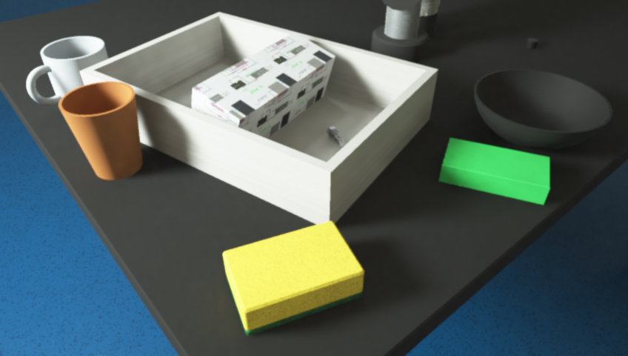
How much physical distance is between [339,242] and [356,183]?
99mm

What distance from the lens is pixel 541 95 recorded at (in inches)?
26.00

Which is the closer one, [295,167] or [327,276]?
[327,276]

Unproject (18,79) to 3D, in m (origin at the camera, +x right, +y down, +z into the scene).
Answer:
(-0.468, -0.156, 0.752)

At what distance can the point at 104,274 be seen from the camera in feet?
4.434

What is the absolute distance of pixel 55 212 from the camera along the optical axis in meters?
1.554

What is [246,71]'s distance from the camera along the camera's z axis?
584mm

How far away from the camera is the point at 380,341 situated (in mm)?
388

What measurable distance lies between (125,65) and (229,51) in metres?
0.195

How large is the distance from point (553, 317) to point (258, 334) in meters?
1.103

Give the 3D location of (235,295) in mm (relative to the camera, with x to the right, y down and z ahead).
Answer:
(-65, 98, 396)

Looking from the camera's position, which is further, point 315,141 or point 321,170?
point 315,141

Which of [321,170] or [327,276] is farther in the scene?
[321,170]

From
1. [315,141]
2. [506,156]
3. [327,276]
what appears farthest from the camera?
[315,141]

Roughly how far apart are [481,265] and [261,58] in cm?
36.5

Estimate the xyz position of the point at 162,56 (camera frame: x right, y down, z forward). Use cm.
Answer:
(-22.3, -17.8, 69.6)

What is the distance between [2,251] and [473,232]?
1449mm

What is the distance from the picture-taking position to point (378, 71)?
0.649 meters

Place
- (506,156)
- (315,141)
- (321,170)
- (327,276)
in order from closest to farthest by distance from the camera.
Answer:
(327,276)
(321,170)
(506,156)
(315,141)

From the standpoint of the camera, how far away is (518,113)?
0.659 metres

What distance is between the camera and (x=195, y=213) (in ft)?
1.668

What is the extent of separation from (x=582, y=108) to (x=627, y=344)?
860 millimetres

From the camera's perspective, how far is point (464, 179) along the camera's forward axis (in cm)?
53.6
